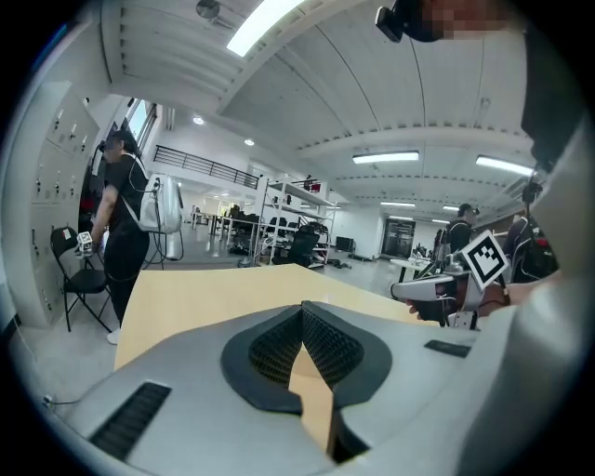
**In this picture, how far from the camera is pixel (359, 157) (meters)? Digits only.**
2.135

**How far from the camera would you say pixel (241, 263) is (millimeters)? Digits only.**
2359

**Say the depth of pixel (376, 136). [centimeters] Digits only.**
178.8

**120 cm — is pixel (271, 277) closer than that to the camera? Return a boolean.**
true

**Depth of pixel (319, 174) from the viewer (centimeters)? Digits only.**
368.5

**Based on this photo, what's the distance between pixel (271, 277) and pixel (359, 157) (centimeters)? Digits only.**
243.6

